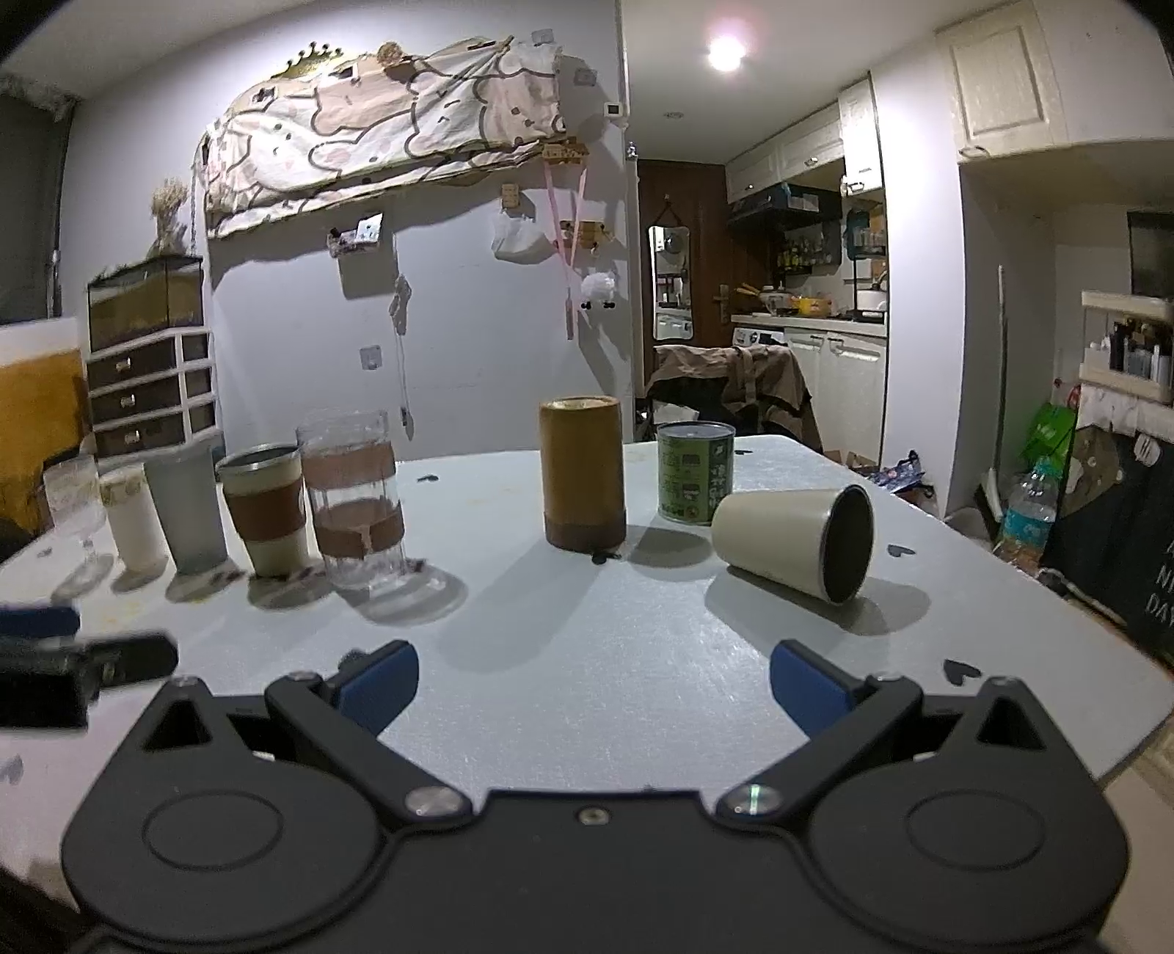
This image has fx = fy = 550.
Q1. If you tore the picture into two strips with a vertical tear separating the cup from the canister, which strip would the cup be on, the right or left strip?
A1. right

Q2. Rotate the picture 90 degrees clockwise: which edge, top or bottom, is the cup now closer to?
A2. bottom

